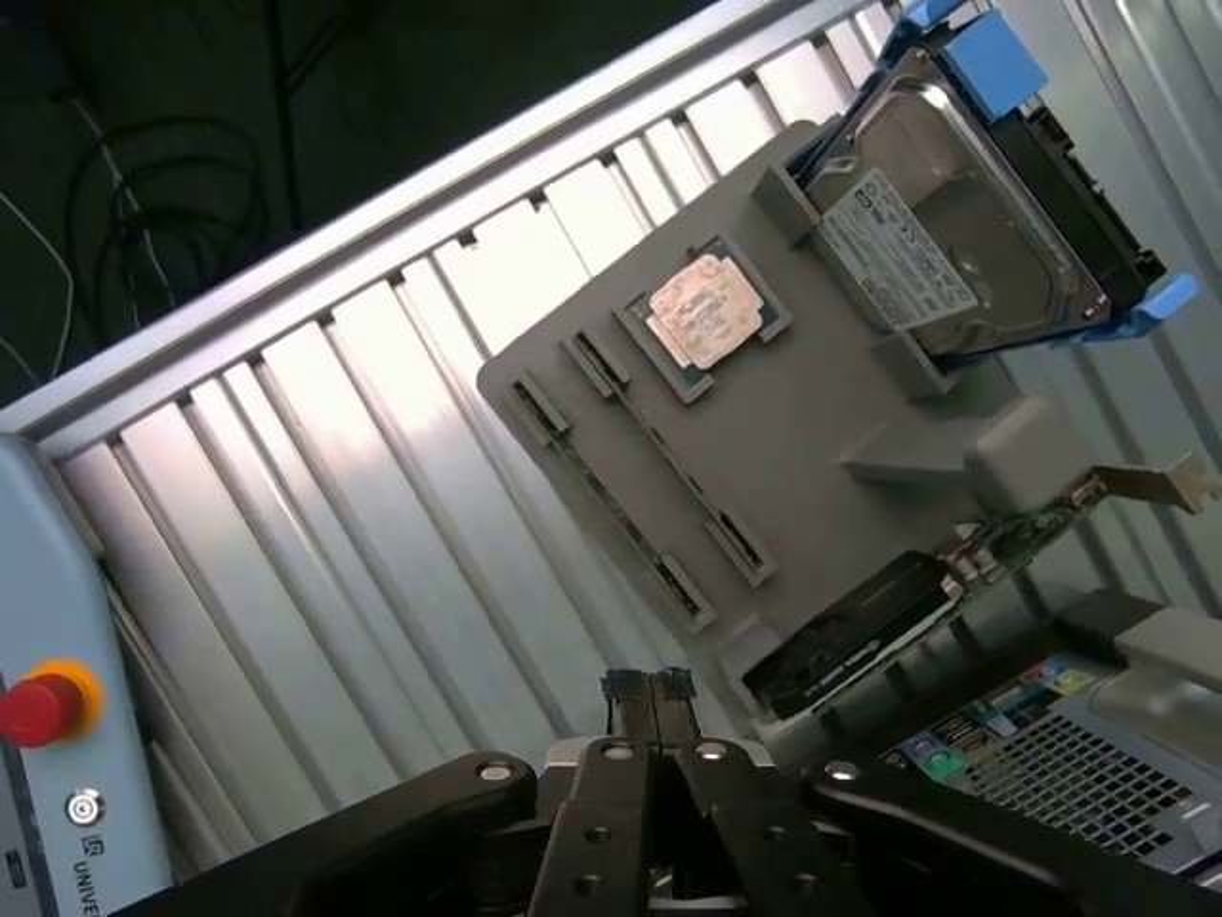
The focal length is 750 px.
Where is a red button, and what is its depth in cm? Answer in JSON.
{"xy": [44, 705], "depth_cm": 31.1}
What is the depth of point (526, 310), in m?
0.367
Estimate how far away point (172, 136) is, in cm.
117.2
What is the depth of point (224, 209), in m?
1.173
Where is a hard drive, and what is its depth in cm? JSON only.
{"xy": [940, 201], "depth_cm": 24.7}
